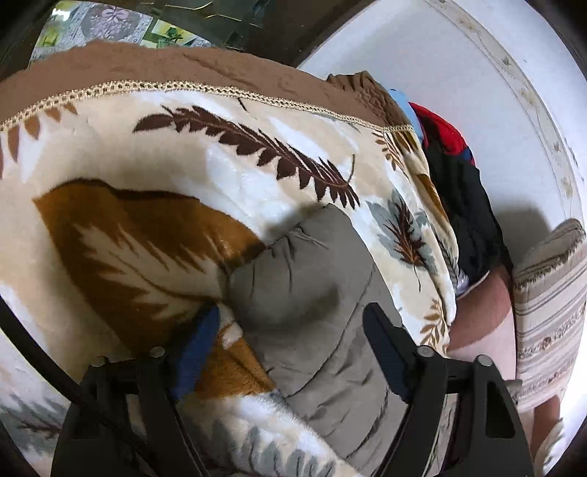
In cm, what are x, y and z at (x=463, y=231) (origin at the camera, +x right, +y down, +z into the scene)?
(38.1, -3.2, 39.5)

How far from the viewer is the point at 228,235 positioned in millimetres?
129

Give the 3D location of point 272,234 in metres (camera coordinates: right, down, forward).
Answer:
(-0.014, -0.008, 0.153)

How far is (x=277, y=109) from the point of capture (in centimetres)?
20.7

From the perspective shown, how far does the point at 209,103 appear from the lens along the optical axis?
15.0cm

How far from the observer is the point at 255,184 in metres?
0.156

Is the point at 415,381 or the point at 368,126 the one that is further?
the point at 368,126

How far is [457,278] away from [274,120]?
1.484 feet

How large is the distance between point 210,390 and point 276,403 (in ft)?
0.119

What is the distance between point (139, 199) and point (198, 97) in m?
0.110

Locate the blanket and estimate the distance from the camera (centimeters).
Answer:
(147, 219), 9.6 centimeters

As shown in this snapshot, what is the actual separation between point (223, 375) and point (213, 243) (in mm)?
70

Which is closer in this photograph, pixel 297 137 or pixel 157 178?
pixel 157 178

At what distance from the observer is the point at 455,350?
39.4 centimetres

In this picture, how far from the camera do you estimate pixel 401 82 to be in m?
0.507

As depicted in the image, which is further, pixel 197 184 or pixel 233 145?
pixel 233 145

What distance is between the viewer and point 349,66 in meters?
0.577

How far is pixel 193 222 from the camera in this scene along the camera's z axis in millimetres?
115
